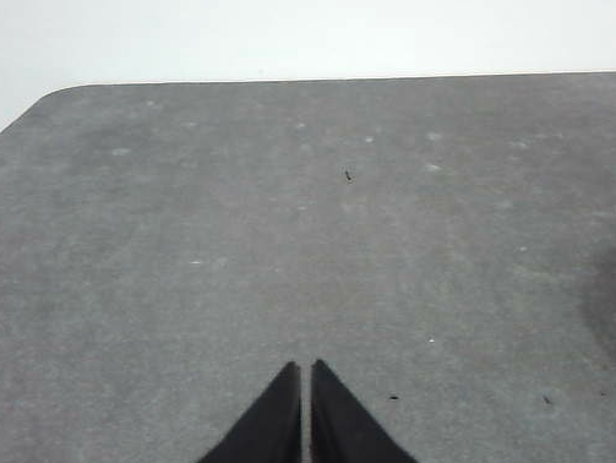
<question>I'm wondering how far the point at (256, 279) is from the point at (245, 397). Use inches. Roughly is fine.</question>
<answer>4 inches</answer>
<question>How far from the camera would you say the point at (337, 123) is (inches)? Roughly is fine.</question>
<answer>23 inches</answer>
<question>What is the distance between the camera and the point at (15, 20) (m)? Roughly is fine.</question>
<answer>0.66 metres</answer>
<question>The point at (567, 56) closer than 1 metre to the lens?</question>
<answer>Yes</answer>
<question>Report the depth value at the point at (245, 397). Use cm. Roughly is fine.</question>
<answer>26 centimetres</answer>
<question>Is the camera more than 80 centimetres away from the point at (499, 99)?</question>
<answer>No</answer>
